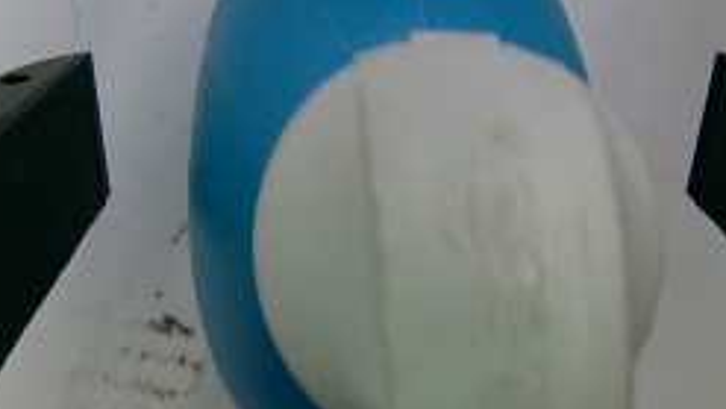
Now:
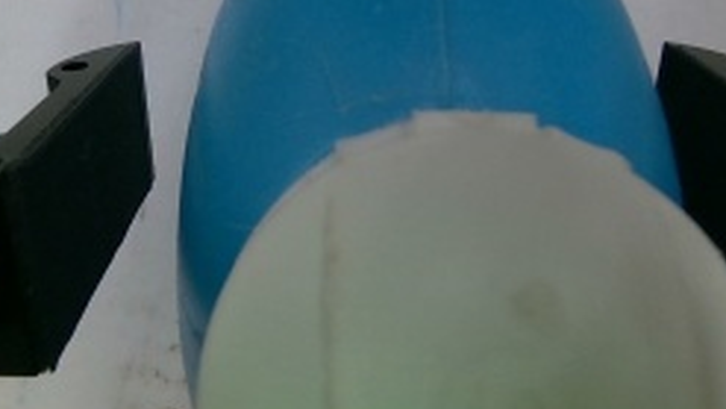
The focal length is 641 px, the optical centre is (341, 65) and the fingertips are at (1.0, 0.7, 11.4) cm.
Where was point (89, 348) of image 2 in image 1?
[35, 355]
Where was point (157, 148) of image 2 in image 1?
[112, 154]
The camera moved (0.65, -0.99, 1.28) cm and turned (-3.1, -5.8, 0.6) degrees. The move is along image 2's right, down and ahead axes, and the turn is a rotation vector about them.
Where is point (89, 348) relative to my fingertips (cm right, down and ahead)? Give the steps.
In image 1: (35, 355)
Lens distortion: small
Corrected for the turn = (35, 355) rotated by (3.1, 5.8, -0.6) degrees = (120, 306)
Disparity in y = 306 − 348 = -42 px
Pixels from centre = 306 − 65 = 241 px
Depth = (focal length × move down − pixels from centre × move ahead) ÷ disparity = (641 × (-0.99) − 241 × 1.28) ÷ (-42) = (-634.59 − 308.48) ÷ (-42) = -943.07 ÷ (-42) = 22.5 cm
Right of the camera = (x − centre x) × depth ÷ focal length = (89 − 341) × 22.5 ÷ 641 = -8.8 cm
Down from the camera = (y − centre y) × depth ÷ focal length = (348 − 65) × 22.5 ÷ 641 = 9.9 cm
From the fingertips = (right, down, depth) − fingertips = (-8.8, 9.9, 22.5) − (1.0, 0.7, 11.4) = (-9.8, 9.2, 11.1) cm
Would closing now pinch that exact spot? no
